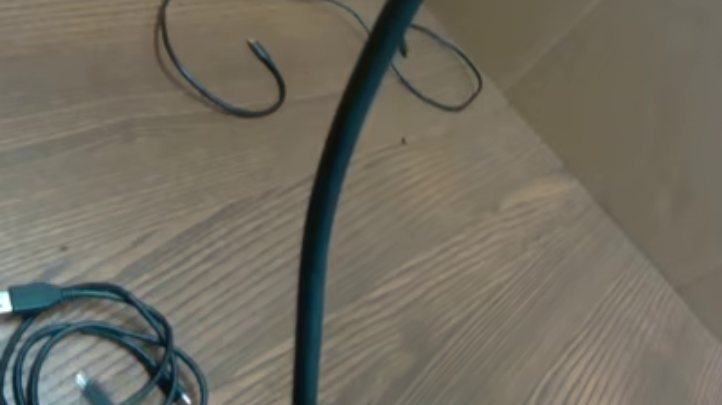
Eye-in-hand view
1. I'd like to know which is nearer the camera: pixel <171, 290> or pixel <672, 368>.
That would be pixel <171, 290>.
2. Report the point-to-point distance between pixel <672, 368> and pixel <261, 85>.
I get 59.5 centimetres.
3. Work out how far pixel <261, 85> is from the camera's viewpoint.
That's 59.9 centimetres.
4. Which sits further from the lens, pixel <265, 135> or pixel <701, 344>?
Pixel <701, 344> is deeper.
